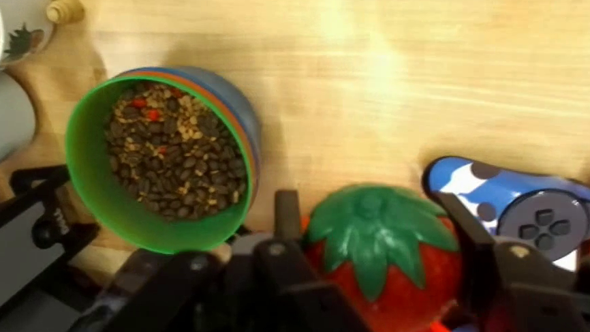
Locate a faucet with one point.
The camera can't see the faucet from here.
Locate the controller with one point.
[515, 210]
What distance is the filled green bowl located at [85, 159] from the camera at? Give it in millimeters.
313 mm.
